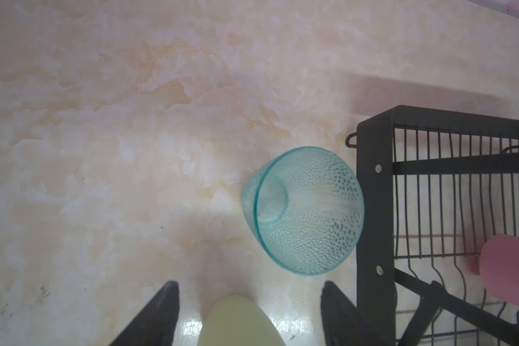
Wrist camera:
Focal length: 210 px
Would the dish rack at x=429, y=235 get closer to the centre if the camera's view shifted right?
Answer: yes
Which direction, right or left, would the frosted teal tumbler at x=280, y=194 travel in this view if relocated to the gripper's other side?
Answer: left
